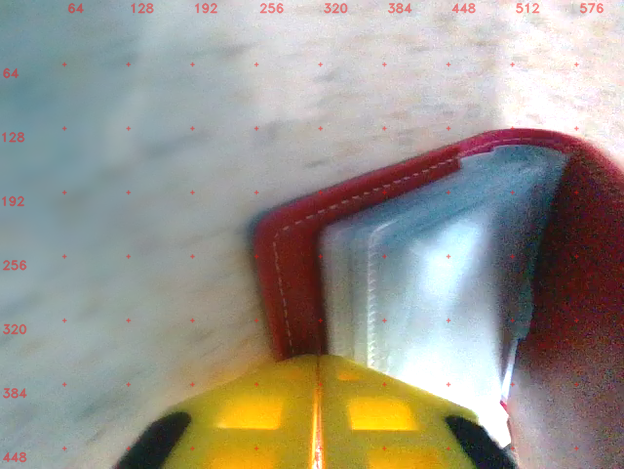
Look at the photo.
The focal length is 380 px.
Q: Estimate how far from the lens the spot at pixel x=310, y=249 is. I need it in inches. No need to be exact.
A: 3 in
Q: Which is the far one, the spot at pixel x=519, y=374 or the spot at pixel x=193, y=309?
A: The spot at pixel x=519, y=374
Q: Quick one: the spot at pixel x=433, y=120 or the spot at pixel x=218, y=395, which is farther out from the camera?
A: The spot at pixel x=433, y=120
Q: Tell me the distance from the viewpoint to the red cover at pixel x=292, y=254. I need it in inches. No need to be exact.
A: 3 in
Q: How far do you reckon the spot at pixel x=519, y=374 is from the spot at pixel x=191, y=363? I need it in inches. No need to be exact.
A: 4 in
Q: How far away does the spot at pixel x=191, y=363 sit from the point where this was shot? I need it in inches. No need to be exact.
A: 3 in
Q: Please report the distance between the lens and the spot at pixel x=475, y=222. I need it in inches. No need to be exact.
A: 3 in
